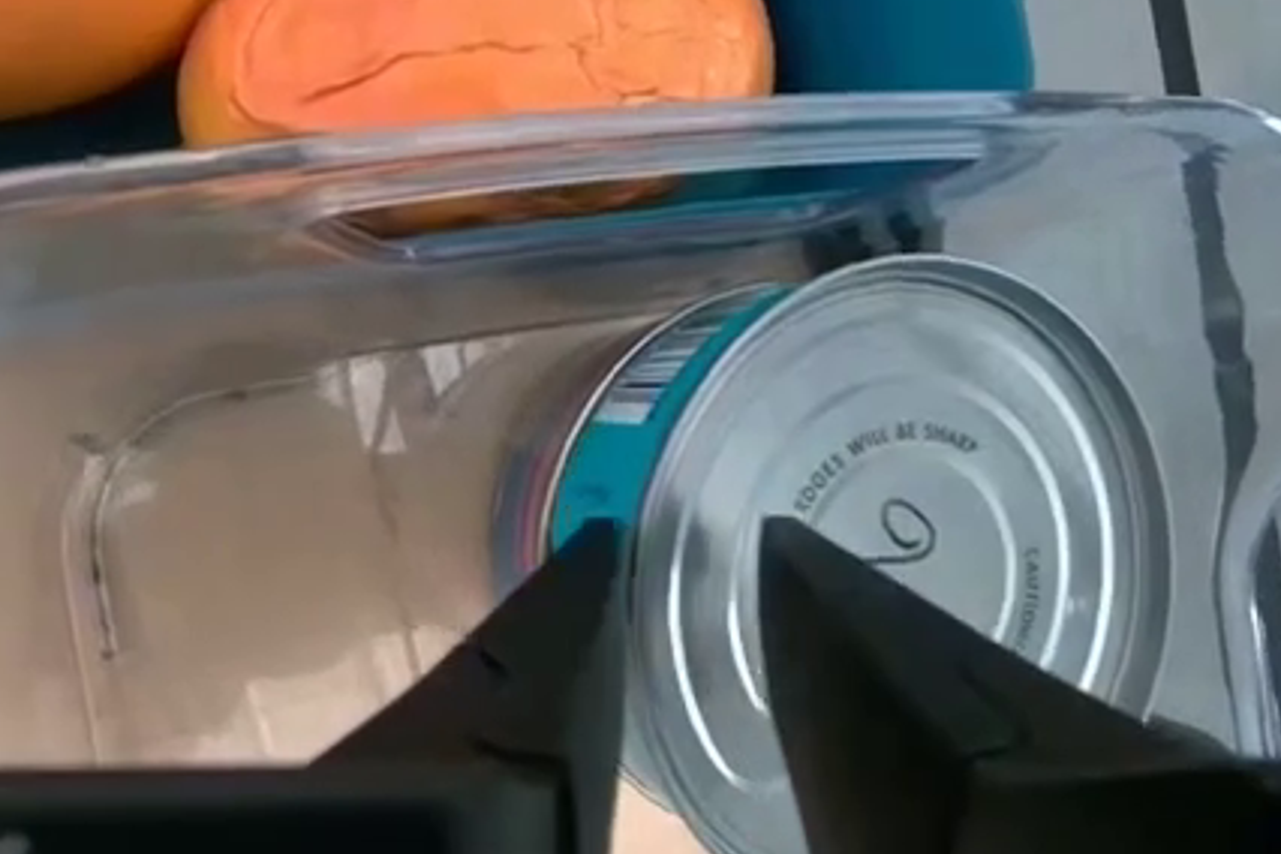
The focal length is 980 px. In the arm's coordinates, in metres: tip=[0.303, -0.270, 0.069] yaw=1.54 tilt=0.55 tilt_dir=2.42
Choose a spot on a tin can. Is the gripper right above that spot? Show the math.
Tin can: pixel (915, 548)
Going straight down, the gripper lands at: (703, 554)
Gap right in the picture: about 0.028 m
Gap up in the picture: about 0.000 m
Picture right, in the arm's axes = (cos(yaw), sin(yaw)) = (cos(1.54), sin(1.54)) = (0.031, 1.000)
Picture up, in the arm's axes = (-sin(yaw), cos(yaw)) = (-1.000, 0.031)
Move = gap right * picture right + gap up * picture up = 0.028 * (0.031, 1.000) + 0.000 * (-1.000, 0.031) = (0.001, 0.028) m
Goal = tip + move = (0.303, -0.270) + (0.001, 0.028) = (0.304, -0.242) m
Distance to move = sqrt(0.001^2 + 0.028^2) = 0.028 m
Lined up (within 0.02 m)? 0.028 >= 0.02, so no
